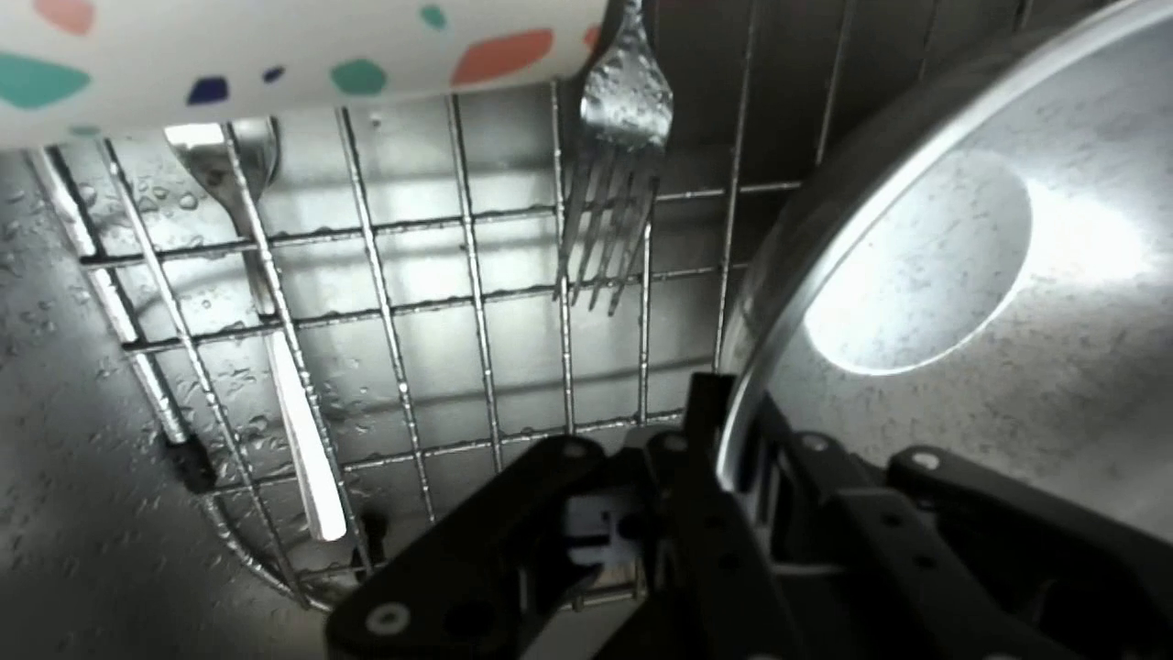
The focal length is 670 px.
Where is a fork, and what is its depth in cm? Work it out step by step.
Pixel: (625, 108)
Edge pixels: (577, 146), (660, 164)
Apparent span = √((660 − 577)² + (164 − 146)²) = 85 px
Actual span ≈ 2.4 cm
Depth = focal length × actual span ÷ apparent span = 670 × 2.4 ÷ 85 = 18.9 cm
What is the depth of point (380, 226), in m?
0.20
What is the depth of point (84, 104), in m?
0.09
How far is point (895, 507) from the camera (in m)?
0.10
